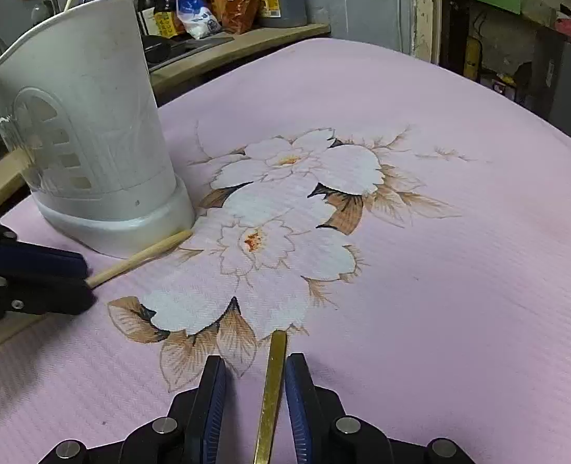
the surface at (417, 172) z distance from camera ... 0.191 m.
range to the surface at (353, 366) ... 0.111 m.
true distance the surface at (362, 158) to the surface at (123, 114) ... 0.143 m.
sensor-to-surface at (362, 158) distance ... 0.201 m.
depth order the surface at (269, 133) vs the surface at (331, 442) - farther ... The surface at (269, 133).
